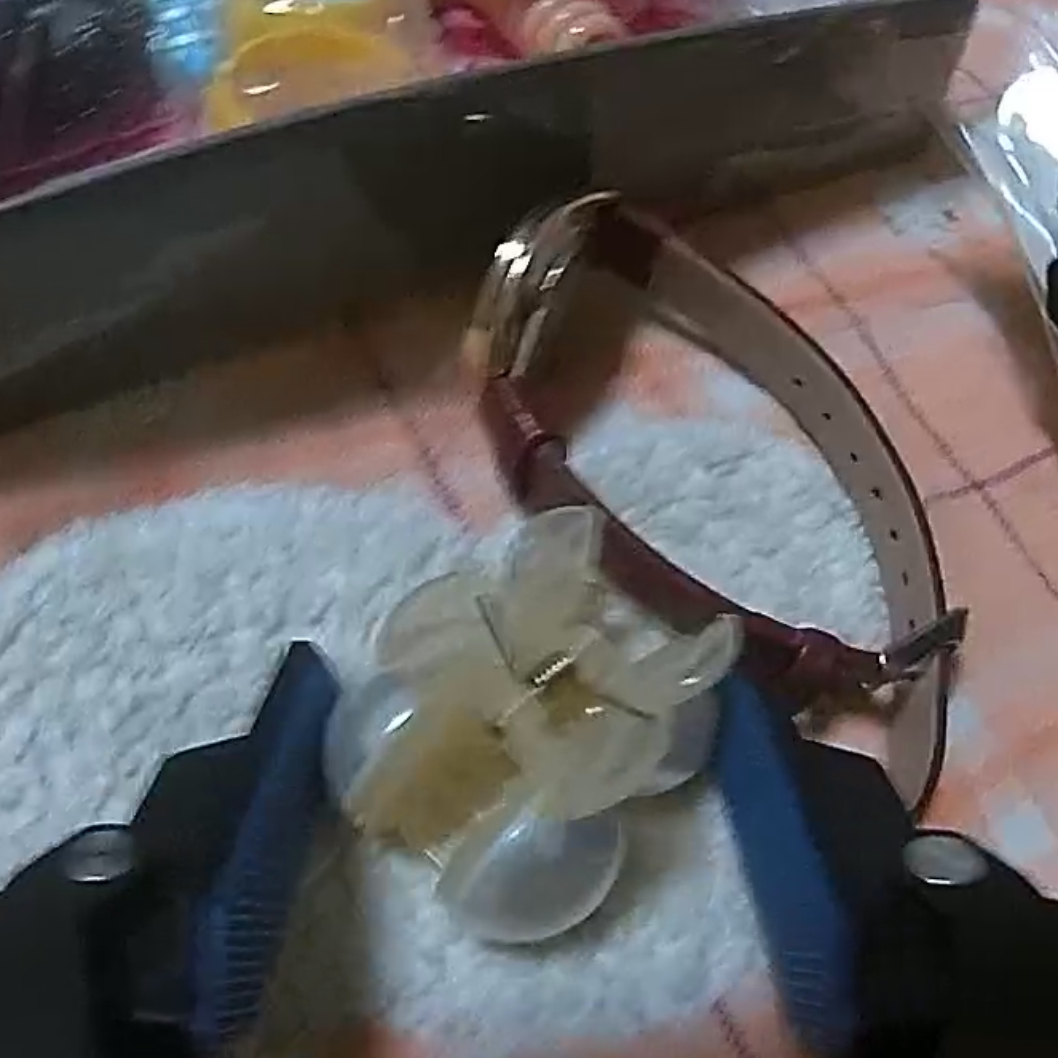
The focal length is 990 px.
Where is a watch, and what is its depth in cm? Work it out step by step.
Location: (584, 235)
Edges: (484, 289), (959, 642)
Size in the image = sqrt((959 - 484)^2 + (642 - 289)^2) = 592 px
Real size ≈ 7.9 cm
Distance from the camera = focal length * real size / size in the image = 990 * 7.9 / 592 = 13.2 cm
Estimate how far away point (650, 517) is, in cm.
13.6
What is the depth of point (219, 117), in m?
0.15
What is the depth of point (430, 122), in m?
0.12
